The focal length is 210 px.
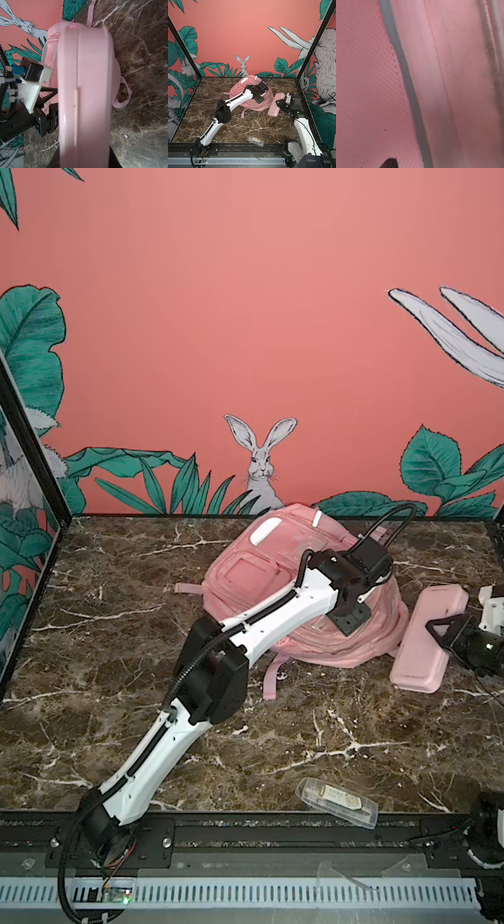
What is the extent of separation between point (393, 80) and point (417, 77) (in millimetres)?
16

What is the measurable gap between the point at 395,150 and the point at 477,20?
84 millimetres

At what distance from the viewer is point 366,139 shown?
13.9cm

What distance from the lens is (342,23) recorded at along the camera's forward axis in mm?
126

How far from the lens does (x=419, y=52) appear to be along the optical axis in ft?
0.352

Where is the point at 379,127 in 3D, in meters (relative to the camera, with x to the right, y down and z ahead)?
(-0.022, 0.022, 0.133)

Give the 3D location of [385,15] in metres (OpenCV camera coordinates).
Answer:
(-0.017, -0.033, 0.108)

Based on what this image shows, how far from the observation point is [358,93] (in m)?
0.134

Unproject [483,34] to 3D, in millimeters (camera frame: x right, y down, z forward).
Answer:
(29, -21, 90)

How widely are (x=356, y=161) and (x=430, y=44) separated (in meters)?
0.084

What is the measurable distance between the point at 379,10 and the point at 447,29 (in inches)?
1.52

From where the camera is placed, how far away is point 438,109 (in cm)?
11.3

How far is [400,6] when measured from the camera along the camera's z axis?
10.3 centimetres

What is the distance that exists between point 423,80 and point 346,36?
0.169 feet

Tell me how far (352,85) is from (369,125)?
0.024 meters

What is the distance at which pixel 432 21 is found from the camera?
0.101m

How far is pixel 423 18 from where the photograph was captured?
0.333 feet

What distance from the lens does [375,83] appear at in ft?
0.417

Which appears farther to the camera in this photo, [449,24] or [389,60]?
[389,60]
